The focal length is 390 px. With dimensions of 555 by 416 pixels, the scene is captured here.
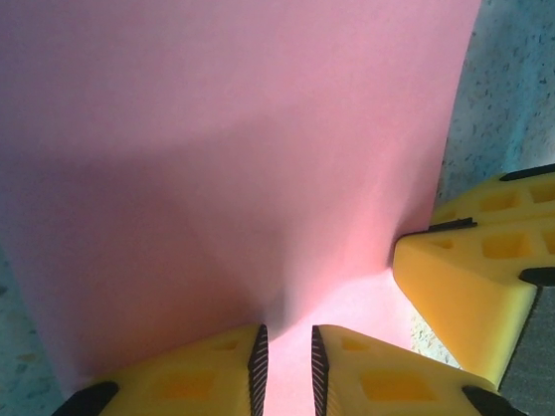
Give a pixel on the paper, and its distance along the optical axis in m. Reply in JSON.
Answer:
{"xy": [244, 141], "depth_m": 0.070}

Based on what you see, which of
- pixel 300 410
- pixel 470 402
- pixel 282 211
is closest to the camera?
pixel 470 402

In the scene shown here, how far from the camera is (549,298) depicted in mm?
74

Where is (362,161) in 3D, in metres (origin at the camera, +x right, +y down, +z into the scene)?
(0.020, -0.011, 0.091)

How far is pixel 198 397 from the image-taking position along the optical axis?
0.208 ft

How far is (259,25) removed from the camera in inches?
2.56

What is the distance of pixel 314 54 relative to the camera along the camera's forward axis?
0.241 ft

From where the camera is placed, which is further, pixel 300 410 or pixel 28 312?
pixel 300 410

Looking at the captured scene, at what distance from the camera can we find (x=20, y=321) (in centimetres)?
6.1

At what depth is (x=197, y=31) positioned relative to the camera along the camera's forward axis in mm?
60

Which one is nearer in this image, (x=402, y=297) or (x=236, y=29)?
(x=236, y=29)

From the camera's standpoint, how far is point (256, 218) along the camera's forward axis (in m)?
0.08

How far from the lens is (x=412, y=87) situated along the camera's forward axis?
3.66 inches

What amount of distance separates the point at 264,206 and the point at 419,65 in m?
0.05

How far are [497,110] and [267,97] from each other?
91 mm

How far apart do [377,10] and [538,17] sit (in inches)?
2.94

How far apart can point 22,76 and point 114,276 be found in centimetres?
3.3

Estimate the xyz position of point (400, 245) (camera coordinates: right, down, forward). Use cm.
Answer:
(3.5, 1.1, 10.9)
